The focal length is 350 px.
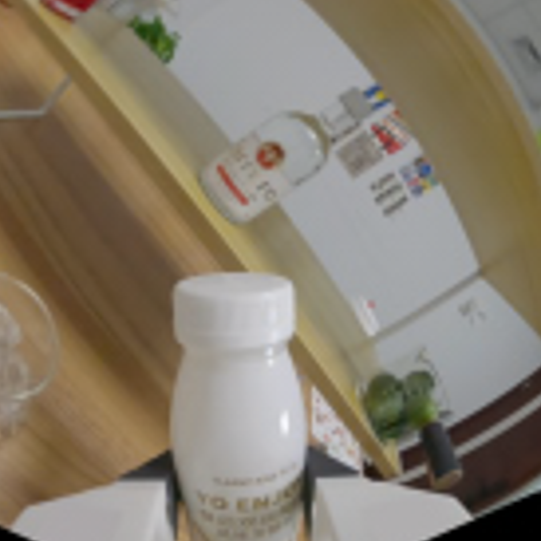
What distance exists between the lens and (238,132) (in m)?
1.88

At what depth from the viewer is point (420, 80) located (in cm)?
20.6

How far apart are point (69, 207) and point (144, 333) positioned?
15.3cm

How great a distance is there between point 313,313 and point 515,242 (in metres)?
0.17

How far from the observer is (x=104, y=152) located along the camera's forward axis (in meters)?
0.43

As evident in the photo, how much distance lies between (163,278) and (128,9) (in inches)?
60.32

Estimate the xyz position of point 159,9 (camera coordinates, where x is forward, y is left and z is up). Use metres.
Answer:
(1.288, 0.500, 1.325)

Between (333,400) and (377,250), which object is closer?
(333,400)

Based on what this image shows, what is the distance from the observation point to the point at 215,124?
0.32 metres

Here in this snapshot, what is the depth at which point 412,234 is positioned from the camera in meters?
2.00

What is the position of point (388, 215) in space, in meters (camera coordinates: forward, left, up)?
(1.969, -0.714, 0.331)

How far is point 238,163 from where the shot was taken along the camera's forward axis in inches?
6.57

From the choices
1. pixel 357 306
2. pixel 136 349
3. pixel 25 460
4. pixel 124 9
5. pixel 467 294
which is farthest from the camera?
pixel 467 294

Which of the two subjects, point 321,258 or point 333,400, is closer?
point 333,400

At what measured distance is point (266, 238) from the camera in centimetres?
22.9

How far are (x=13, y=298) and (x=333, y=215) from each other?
196.1 cm

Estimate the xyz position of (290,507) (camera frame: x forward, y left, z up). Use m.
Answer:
(0.093, -0.009, -0.077)

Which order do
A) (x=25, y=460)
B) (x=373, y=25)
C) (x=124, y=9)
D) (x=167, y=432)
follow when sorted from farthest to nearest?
(x=124, y=9)
(x=167, y=432)
(x=373, y=25)
(x=25, y=460)

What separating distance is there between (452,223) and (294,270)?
2063mm

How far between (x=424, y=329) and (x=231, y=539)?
2406 mm

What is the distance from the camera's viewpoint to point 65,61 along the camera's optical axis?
13.3cm

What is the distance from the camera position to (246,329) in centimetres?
8.1

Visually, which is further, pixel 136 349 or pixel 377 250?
pixel 377 250
